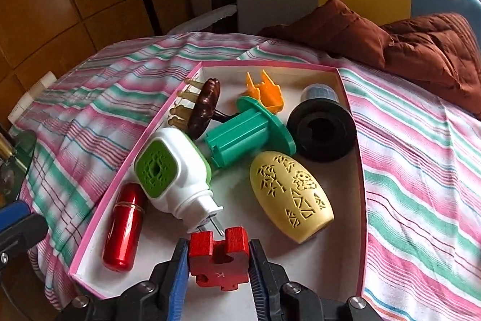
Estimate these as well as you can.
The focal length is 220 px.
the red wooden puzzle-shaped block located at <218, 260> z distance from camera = 10.9 cm.
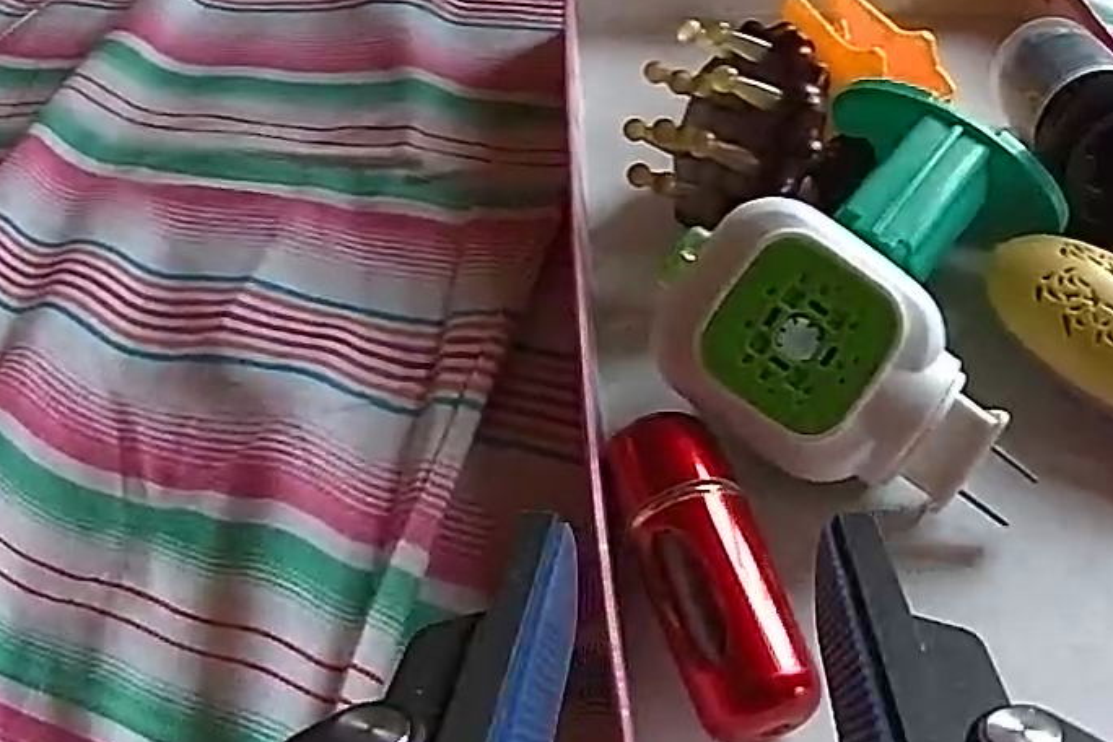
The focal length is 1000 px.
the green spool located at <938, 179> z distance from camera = 25.4 cm.
